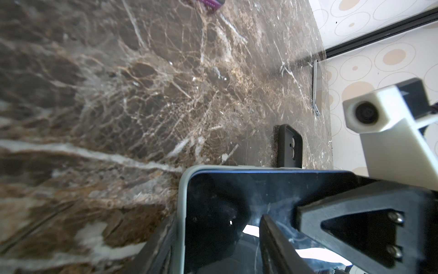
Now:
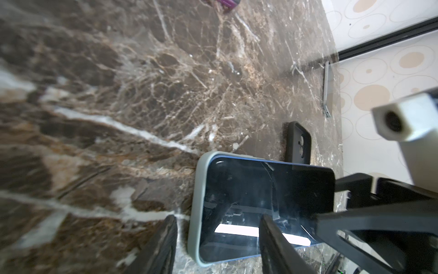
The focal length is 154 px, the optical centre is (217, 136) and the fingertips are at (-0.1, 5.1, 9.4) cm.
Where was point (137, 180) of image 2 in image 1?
[110, 213]
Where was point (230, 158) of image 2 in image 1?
[211, 173]
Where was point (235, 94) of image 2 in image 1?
[223, 102]
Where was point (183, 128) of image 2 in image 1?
[165, 146]
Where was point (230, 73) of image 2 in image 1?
[217, 79]
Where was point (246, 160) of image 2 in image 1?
[229, 173]
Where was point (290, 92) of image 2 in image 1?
[280, 94]
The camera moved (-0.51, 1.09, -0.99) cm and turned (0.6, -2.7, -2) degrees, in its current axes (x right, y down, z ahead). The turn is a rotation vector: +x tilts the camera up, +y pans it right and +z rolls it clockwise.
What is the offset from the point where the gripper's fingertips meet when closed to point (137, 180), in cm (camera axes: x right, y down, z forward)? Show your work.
In image 1: (110, 213)
Lens distortion: small
Corrected for the turn = (110, 213) rotated by (-0.6, 2.7, 2) degrees = (117, 209)
Disparity in y = 209 - 180 = 29 px
Pixels from centre = 209 - 136 = 73 px
Depth = (focal length * move down - pixels from centre * move ahead) / disparity = (154 * 1.09 - 73 * (-0.99)) / 29 = (167.86 - (-72.27)) / 29 = 240.13 / 29 = 8.3 cm
Right of the camera: about -4.3 cm
Down from the camera: about 2.2 cm
Offset = (right, down, depth) - fingertips = (-4.3, 2.2, 8.3) - (-0.1, 5.1, 9.4) = (-4.2, -2.9, -1.1) cm
Would closing now pinch that exact spot? no
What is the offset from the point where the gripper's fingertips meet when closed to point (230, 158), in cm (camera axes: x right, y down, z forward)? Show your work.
In image 1: (211, 173)
Lens distortion: small
Corrected for the turn = (211, 173) rotated by (-0.6, 2.7, 2) degrees = (217, 175)
Disparity in y = 175 - 158 = 17 px
Pixels from centre = 175 - 136 = 39 px
Depth = (focal length * move down - pixels from centre * move ahead) / disparity = (154 * 1.09 - 39 * (-0.99)) / 17 = (167.86 - (-38.61)) / 17 = 206.47 / 17 = 12.1 cm
Right of the camera = (x - centre x) * depth / focal length = (230 - 217) * 12.1 / 154 = 1.0 cm
Down from the camera = (y - centre y) * depth / focal length = (158 - 136) * 12.1 / 154 = 1.7 cm
Offset = (right, down, depth) - fingertips = (1.0, 1.7, 12.1) - (-0.1, 5.1, 9.4) = (1.1, -3.4, 2.7) cm
Would closing now pinch that exact spot? no
